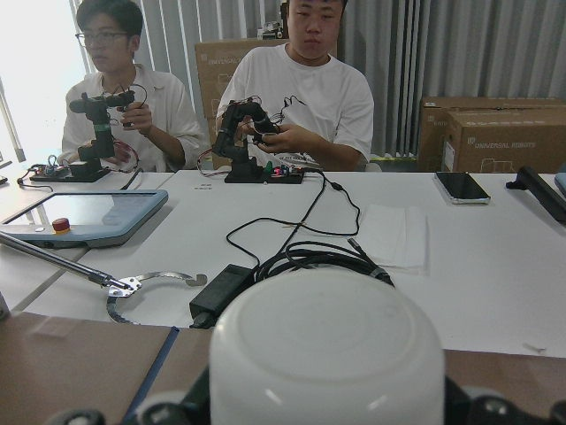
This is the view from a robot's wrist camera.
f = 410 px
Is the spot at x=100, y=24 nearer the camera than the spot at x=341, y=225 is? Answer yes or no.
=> no
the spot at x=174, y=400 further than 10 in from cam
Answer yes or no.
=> no
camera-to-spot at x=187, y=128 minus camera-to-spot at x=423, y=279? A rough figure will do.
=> 34 in
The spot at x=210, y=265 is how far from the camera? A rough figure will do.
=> 28 in
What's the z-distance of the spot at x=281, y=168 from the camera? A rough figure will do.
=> 42 in
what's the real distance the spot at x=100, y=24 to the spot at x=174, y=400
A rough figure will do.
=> 58 in
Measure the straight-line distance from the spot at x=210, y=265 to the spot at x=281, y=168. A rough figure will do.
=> 17 in
